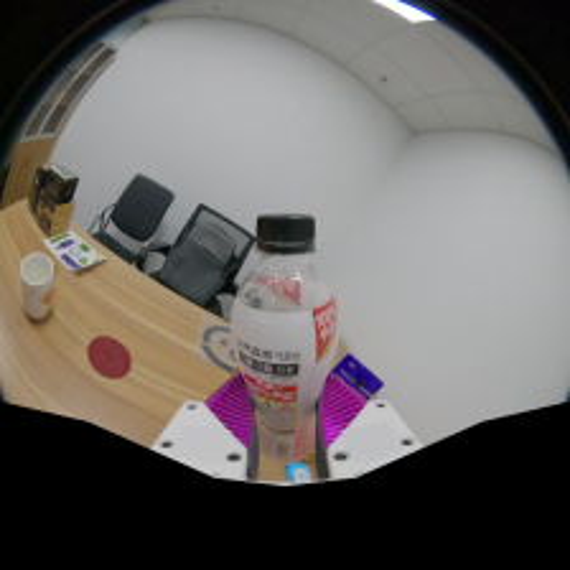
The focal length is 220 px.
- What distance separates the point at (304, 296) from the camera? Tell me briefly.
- Around 8.8 centimeters.
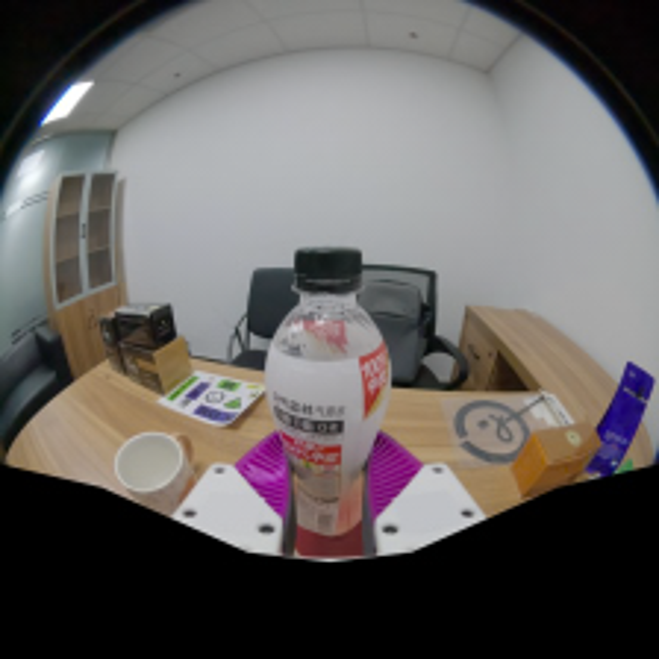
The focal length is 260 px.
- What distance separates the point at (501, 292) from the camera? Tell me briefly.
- Around 136.0 centimeters.
